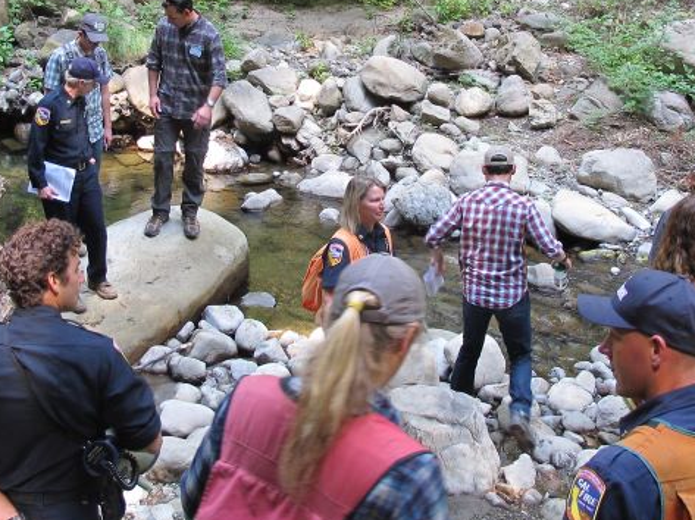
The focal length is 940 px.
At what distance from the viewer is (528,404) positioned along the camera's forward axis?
19.3 ft

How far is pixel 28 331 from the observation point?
117 inches

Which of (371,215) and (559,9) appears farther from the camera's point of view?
(559,9)

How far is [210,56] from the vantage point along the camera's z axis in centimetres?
699

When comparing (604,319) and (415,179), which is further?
(415,179)

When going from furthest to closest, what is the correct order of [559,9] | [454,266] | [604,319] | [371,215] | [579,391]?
1. [559,9]
2. [454,266]
3. [579,391]
4. [371,215]
5. [604,319]

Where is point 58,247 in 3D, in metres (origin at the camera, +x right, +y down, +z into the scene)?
(-0.95, -0.04, 3.07)

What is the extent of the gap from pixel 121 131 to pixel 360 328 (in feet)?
31.7

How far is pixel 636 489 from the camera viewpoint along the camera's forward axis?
88.9 inches

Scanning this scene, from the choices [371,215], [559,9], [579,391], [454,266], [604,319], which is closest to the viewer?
[604,319]

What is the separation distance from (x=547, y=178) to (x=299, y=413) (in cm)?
826

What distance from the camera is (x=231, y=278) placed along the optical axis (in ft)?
24.8

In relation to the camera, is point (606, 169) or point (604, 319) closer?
point (604, 319)

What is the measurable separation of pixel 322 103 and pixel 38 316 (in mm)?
8535

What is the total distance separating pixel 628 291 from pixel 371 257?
73 centimetres

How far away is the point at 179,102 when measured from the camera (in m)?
7.14

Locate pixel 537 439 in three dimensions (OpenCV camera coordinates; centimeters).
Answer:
(114, 107, 588)

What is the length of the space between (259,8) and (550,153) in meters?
5.40

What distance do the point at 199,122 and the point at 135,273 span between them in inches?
48.7

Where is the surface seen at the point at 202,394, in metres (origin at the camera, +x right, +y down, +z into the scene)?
(-0.95, 0.86, 6.21)

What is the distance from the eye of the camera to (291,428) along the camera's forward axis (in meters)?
2.00

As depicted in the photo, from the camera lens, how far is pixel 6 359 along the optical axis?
294 centimetres

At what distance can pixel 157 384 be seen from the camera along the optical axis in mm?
6382
